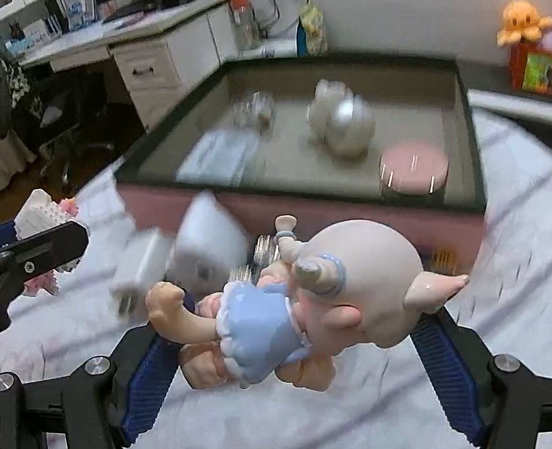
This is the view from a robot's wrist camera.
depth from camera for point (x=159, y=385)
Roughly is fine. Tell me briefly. 8 centimetres or so.
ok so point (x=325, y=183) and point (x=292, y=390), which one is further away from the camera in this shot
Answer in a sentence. Point (x=325, y=183) is the farther one.
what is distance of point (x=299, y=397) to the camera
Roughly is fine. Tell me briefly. Around 18 centimetres.
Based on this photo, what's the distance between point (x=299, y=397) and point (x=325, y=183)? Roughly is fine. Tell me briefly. roughly 18 centimetres
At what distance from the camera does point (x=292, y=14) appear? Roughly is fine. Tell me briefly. About 130 centimetres.
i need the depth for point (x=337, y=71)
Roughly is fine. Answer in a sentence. Its depth is about 38 centimetres.
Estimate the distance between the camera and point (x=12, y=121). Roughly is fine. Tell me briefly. Approximately 142 centimetres.
